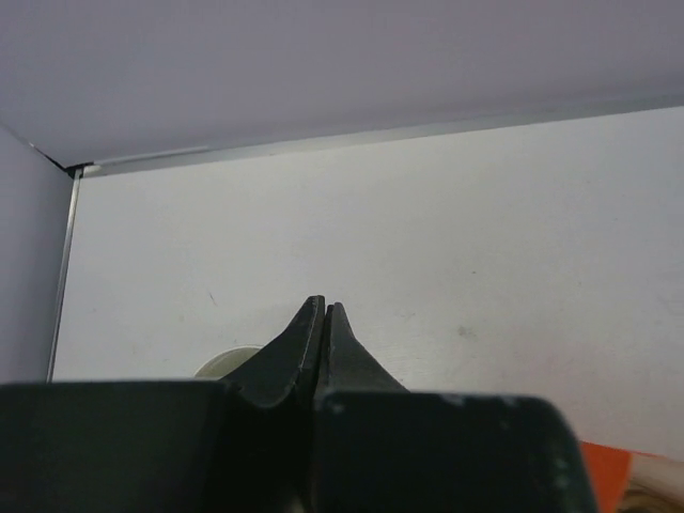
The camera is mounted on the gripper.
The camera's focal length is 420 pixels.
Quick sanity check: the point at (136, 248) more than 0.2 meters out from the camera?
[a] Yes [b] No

a

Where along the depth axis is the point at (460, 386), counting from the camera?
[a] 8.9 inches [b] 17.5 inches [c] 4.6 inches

b

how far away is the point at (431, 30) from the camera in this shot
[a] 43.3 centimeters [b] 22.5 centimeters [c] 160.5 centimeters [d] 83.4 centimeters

a

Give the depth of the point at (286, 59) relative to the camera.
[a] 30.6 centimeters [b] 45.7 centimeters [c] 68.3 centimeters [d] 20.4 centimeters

b

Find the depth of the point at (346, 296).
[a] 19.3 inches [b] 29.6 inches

a

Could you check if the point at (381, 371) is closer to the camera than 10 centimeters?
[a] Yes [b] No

a

